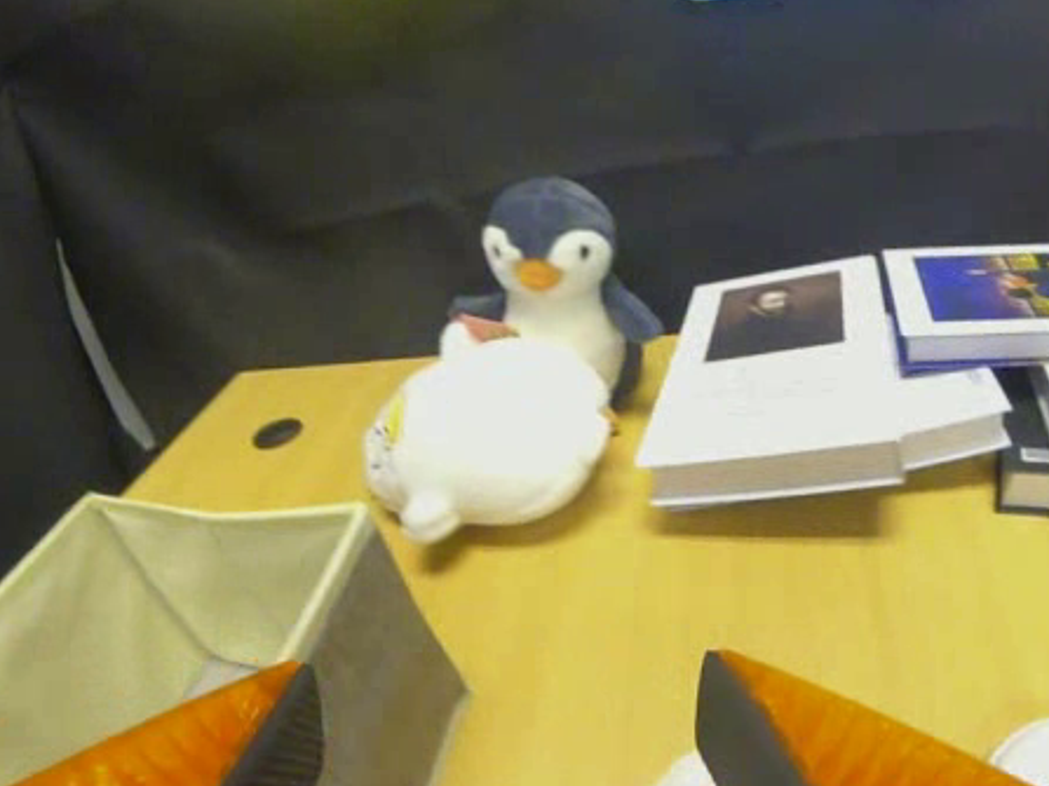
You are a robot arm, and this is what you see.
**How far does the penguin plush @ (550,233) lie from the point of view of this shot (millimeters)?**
around 573 millimeters

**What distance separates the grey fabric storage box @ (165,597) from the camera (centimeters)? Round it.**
around 44 centimeters

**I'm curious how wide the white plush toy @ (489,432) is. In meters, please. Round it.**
around 0.17 meters

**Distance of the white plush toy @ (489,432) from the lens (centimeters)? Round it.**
around 51 centimeters

